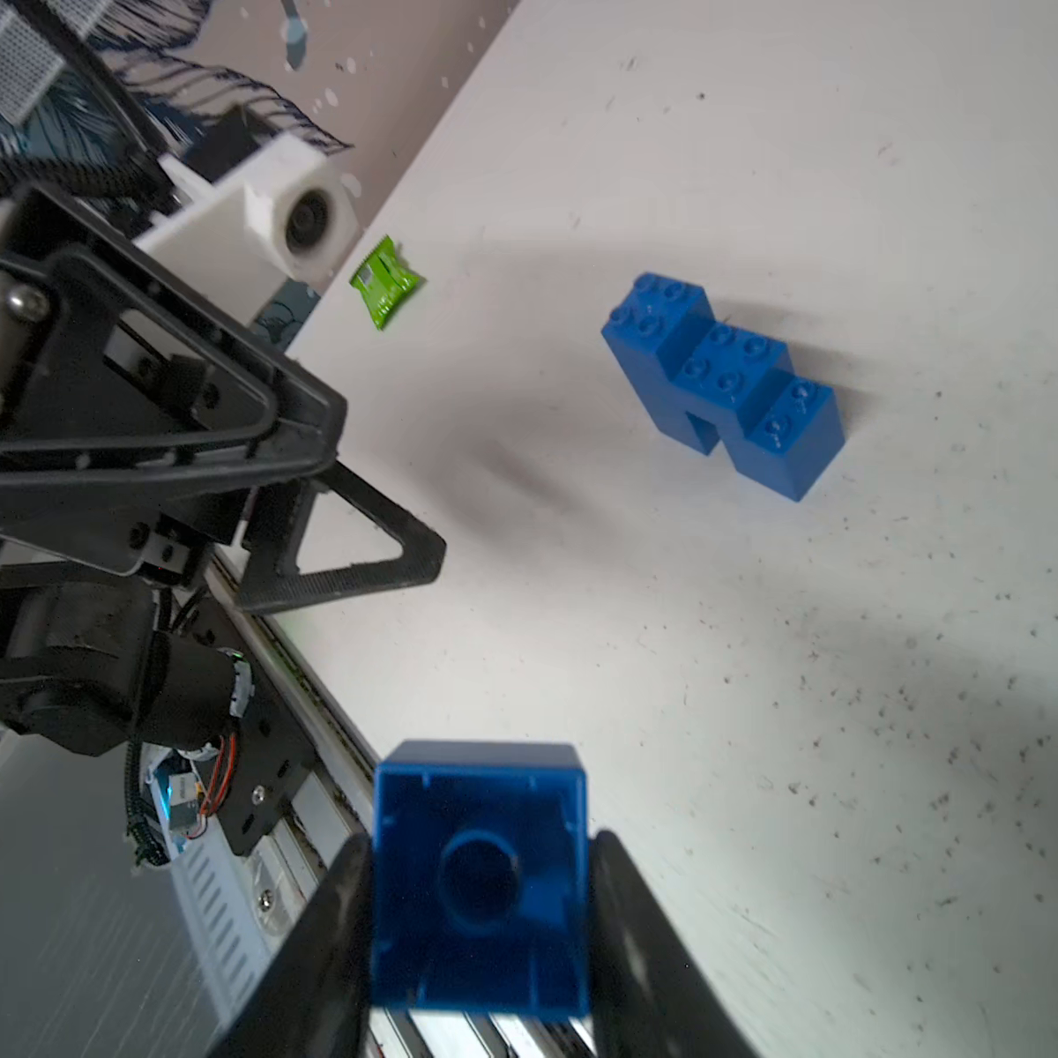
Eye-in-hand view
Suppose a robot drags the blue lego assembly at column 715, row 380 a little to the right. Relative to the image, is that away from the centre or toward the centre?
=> Away from the centre.
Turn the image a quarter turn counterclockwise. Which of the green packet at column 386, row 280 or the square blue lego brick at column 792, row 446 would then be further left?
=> The green packet.
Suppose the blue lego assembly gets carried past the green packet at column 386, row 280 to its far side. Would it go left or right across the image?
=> Left.
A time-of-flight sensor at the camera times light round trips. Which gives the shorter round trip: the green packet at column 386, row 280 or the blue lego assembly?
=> The blue lego assembly.
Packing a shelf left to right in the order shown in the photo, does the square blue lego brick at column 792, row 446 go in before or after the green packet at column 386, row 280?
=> After.
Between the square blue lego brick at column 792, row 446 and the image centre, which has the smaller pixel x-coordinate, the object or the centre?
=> The centre.
